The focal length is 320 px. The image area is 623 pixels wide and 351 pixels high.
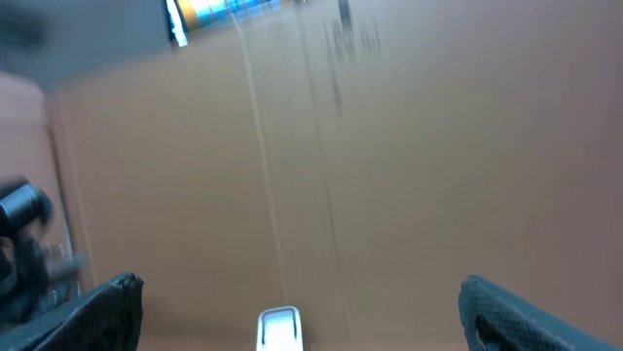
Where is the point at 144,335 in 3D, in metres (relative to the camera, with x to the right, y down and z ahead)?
(-0.468, 0.461, 0.891)

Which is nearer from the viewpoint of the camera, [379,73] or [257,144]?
[379,73]

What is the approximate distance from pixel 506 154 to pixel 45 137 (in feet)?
4.095

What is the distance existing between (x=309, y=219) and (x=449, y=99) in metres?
0.375

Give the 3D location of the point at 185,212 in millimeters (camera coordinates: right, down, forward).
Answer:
(-318, 98, 812)

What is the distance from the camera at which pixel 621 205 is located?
52.4 centimetres

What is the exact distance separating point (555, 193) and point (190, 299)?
85.3 cm

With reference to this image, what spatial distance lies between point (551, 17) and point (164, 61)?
821mm

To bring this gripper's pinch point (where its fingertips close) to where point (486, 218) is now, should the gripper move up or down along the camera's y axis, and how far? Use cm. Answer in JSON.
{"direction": "down", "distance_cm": 5.0}

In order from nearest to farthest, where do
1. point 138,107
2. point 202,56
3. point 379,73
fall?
point 379,73 → point 202,56 → point 138,107

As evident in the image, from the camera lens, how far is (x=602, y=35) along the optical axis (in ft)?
1.685

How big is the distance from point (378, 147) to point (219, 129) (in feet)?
1.240

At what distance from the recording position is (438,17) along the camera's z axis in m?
0.588

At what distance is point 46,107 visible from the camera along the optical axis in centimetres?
94.8

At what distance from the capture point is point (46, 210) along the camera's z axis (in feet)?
1.490

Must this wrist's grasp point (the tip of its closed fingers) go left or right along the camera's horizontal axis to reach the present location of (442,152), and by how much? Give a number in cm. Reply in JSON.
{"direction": "right", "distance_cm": 25.7}

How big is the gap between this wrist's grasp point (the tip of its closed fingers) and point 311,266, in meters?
0.642

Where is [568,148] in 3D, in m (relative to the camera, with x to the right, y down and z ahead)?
(0.450, -0.044, 0.540)

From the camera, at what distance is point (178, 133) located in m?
0.797

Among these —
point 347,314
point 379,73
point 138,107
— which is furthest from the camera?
point 138,107

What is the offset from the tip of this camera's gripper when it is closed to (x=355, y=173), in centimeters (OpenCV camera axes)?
(9.9, -3.7, 56.8)

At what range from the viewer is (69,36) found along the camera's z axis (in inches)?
43.15

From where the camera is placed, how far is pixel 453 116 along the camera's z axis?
0.594 meters

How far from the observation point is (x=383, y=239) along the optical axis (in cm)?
65.7

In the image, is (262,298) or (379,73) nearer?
(379,73)

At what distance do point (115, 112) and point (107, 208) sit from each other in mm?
274

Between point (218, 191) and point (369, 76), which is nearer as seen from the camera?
point (369, 76)
